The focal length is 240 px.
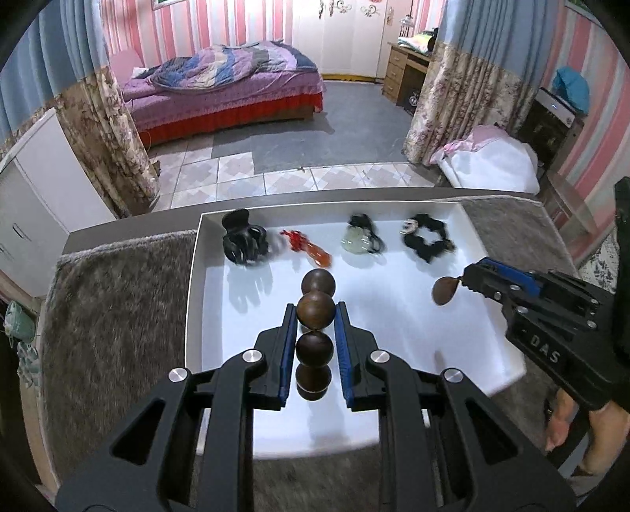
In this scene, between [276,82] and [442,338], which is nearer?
[442,338]

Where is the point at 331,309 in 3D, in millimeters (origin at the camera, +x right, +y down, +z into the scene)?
(8, 29, 118)

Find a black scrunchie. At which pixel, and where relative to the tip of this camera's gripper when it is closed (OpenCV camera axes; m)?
(427, 236), offset (0.147, -0.053, 0.163)

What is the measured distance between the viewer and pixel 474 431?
0.129ft

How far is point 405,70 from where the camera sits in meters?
1.960

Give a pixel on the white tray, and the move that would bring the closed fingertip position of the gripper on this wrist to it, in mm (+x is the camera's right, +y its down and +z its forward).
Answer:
(193, 299), offset (-113, 11, 74)

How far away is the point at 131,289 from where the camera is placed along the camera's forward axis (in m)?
0.226

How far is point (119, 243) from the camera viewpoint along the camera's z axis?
25.6 cm

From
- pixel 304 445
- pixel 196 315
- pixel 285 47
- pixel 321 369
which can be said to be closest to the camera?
pixel 321 369

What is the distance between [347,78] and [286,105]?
1776 millimetres

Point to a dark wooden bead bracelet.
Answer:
(316,311)

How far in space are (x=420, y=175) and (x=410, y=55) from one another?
5.029ft

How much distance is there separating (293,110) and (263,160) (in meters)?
0.617

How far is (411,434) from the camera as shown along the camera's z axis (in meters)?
0.042

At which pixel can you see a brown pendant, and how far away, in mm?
(444, 290), 177 mm

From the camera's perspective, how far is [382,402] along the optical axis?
0.061 metres

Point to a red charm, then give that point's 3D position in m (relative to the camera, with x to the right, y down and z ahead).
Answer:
(307, 248), at (-0.008, -0.003, 0.265)

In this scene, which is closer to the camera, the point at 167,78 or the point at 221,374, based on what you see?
the point at 221,374

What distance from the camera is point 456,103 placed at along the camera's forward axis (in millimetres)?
1168

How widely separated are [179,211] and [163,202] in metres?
1.302

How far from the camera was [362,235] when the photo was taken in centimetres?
27.5

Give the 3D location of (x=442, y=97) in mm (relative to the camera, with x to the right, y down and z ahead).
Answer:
(787, -952, 1129)
